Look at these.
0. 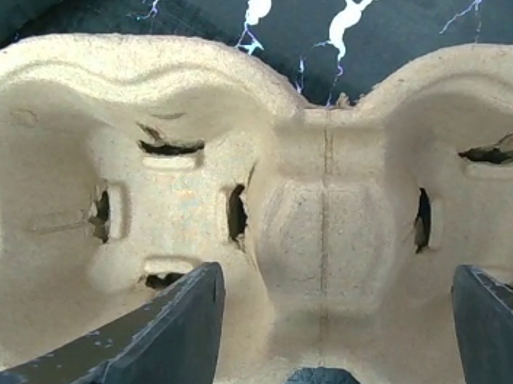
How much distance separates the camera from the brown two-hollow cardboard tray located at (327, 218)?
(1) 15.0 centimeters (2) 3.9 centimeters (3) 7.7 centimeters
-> (1)
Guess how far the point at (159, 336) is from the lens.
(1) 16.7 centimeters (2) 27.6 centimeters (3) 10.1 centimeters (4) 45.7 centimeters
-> (3)
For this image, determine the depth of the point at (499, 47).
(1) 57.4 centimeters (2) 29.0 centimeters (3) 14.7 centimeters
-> (3)
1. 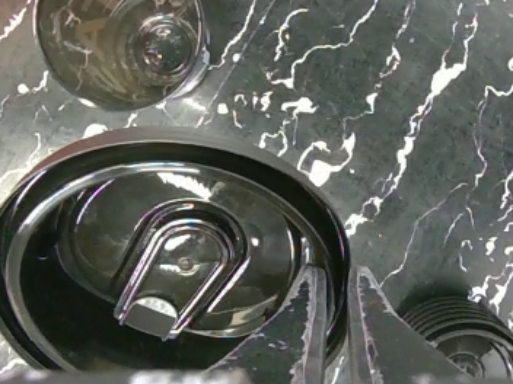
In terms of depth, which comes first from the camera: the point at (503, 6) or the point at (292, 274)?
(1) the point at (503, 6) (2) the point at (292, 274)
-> (2)
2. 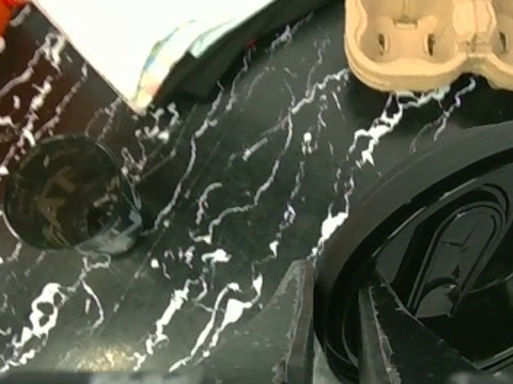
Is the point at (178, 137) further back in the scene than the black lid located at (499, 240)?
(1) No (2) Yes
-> (2)
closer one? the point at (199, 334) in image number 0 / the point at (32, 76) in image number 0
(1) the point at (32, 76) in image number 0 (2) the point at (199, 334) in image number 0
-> (2)
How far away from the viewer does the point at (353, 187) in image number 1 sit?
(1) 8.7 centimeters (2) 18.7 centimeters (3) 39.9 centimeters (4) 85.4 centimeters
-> (3)
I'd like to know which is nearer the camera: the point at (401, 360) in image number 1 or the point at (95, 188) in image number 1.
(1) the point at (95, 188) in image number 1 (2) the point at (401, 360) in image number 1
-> (2)
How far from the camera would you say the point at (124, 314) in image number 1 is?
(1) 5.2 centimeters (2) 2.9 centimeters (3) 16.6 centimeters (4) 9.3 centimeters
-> (3)
